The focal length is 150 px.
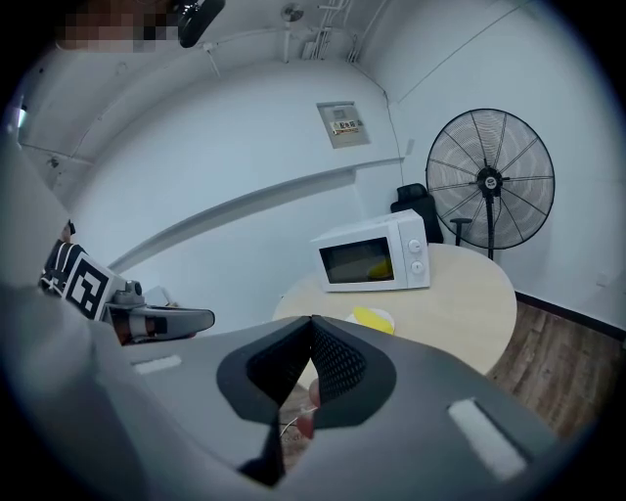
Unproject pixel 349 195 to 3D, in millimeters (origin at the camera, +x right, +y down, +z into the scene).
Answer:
(376, -534, 1484)

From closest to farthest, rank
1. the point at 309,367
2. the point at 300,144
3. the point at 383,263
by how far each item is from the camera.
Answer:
1. the point at 309,367
2. the point at 383,263
3. the point at 300,144

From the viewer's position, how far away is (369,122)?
1.279m

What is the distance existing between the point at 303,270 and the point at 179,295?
147.8 cm

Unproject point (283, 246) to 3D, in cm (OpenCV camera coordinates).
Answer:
(-30.3, 0.1, 143.8)

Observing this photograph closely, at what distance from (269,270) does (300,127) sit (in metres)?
1.431

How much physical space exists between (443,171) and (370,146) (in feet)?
2.943

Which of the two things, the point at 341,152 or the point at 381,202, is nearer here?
the point at 341,152

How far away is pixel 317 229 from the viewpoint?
1474 mm

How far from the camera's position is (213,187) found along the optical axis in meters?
1.124

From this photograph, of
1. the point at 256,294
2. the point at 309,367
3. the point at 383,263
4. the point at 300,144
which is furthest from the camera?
the point at 256,294

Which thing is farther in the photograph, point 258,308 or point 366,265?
point 258,308

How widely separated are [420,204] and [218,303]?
2391 mm

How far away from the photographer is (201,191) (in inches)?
43.58

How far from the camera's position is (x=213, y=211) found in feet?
4.201

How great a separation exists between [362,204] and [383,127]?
3.102 ft

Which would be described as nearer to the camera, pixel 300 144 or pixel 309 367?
pixel 309 367

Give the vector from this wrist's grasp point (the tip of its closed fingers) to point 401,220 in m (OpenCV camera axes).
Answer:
(0.285, -0.133, 0.319)

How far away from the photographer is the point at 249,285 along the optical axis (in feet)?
4.679

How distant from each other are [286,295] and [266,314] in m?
0.945

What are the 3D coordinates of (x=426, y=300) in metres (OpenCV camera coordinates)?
(0.359, 0.175, 0.387)

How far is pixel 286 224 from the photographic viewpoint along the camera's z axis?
4.654 ft

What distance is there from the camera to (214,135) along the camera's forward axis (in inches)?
41.49

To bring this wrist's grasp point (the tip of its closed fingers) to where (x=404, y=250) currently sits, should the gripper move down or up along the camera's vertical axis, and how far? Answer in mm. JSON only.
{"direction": "up", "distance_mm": 37}

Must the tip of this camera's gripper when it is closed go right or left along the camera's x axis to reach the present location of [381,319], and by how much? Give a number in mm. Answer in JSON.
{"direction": "right", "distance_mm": 190}

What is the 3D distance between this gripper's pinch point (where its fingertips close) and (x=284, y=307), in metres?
0.604

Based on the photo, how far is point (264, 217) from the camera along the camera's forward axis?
1.376 m
